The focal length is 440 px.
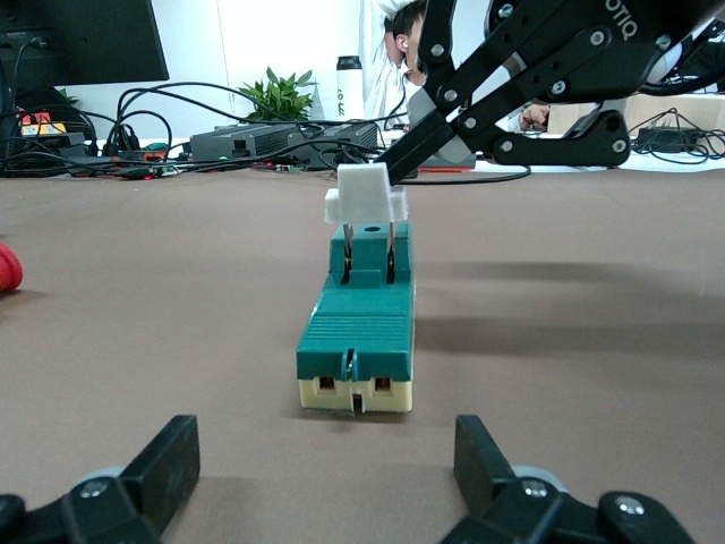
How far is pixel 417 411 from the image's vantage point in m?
0.17

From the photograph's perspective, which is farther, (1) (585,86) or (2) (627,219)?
(2) (627,219)

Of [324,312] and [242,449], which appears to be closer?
[242,449]

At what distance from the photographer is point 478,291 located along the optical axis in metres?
0.27

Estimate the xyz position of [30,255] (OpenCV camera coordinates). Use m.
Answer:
(-0.283, -0.018, 0.367)

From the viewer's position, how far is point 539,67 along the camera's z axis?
19.9 centimetres

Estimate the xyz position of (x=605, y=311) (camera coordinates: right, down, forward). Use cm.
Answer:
(13.4, 1.9, 24.4)

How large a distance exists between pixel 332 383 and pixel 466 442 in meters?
0.06

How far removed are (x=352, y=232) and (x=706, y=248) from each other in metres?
0.28

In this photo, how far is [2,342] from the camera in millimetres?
234

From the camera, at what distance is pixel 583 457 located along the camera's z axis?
0.15 m

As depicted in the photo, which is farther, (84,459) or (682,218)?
(682,218)

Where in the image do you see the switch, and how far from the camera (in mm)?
[357,340], 170 mm

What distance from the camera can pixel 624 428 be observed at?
161 millimetres

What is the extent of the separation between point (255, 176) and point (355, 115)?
61.6 centimetres

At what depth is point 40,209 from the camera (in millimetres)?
528

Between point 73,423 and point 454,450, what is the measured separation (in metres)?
0.15

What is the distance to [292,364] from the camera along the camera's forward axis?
20.7 centimetres
